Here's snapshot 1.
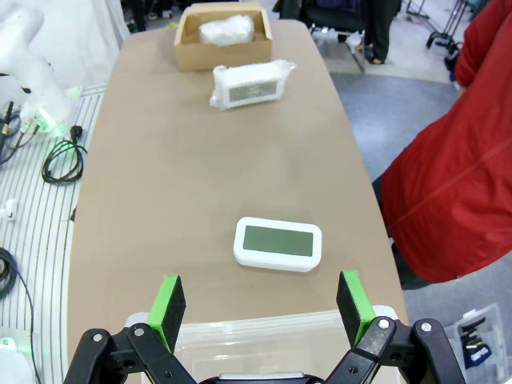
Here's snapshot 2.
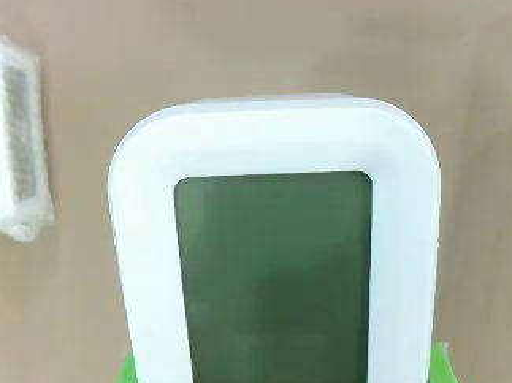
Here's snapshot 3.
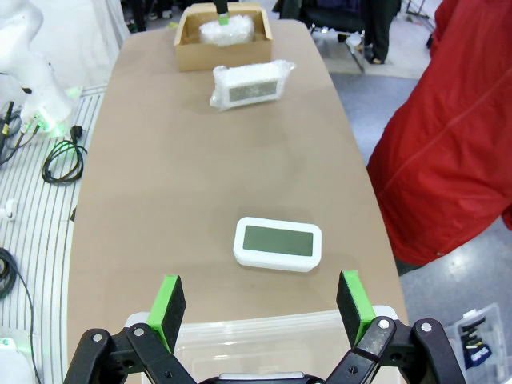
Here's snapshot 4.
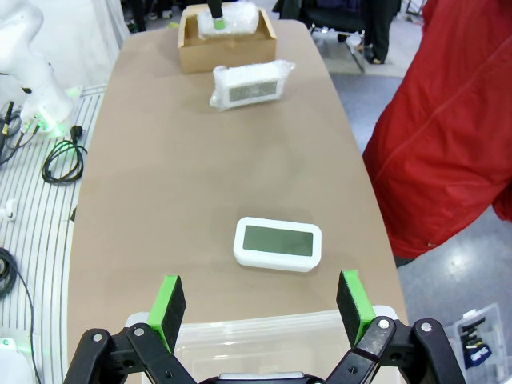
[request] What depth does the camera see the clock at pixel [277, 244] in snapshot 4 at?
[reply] 44.7 cm.
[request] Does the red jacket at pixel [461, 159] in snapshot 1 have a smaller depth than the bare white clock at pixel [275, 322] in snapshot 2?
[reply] No.
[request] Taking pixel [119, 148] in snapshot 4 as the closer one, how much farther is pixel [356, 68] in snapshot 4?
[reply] 158.1 cm.
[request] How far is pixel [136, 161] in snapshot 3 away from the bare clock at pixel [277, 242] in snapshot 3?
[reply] 33.9 cm.
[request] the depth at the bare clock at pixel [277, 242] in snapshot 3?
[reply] 44.8 cm.
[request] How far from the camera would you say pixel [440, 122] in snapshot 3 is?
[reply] 45.1 cm.
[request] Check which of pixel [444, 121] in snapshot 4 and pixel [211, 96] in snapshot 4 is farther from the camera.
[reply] Pixel [211, 96] in snapshot 4.
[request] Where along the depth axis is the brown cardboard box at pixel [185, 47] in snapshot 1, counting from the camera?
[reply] 63.2 cm.
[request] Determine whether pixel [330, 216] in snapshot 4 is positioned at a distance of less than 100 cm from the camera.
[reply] Yes.
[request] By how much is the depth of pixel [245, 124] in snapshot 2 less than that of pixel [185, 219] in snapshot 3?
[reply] 40.9 cm.
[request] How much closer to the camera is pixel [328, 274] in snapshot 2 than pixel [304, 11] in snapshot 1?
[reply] 179.3 cm.
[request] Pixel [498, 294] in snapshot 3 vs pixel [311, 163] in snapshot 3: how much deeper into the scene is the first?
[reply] 74.3 cm.
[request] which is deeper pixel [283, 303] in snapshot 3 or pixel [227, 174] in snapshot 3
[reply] Pixel [227, 174] in snapshot 3.
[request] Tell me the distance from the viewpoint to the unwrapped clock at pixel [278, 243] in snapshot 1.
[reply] 44.7 cm.
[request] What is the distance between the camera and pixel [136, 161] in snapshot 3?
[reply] 56.7 cm.
